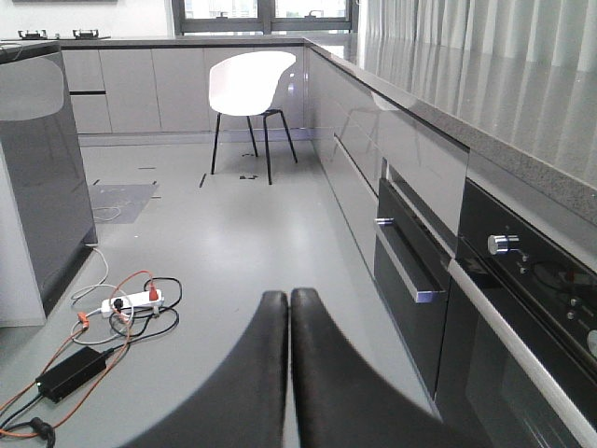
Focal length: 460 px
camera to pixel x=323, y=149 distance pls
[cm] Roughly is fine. 297 centimetres
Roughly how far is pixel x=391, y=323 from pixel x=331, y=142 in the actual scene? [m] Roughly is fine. 1.23 metres
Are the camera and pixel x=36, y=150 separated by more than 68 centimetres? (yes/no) yes
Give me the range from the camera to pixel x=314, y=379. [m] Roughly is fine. 0.08 metres
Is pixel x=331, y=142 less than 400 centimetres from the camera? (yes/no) yes
